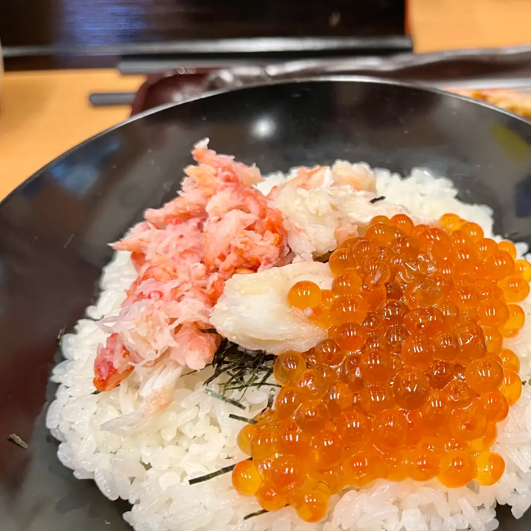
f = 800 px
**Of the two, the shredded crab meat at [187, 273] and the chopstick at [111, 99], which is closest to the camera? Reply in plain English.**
The shredded crab meat, it seems.

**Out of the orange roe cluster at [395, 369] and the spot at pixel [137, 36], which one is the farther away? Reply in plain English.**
That would be the spot at pixel [137, 36].

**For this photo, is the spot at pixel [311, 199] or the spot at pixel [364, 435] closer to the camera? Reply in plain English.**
The spot at pixel [364, 435] is closer to the camera.

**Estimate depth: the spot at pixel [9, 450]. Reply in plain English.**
The spot at pixel [9, 450] sits about 6.7 in away.

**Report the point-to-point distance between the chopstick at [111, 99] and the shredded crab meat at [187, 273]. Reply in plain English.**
They're about 5.6 in apart.

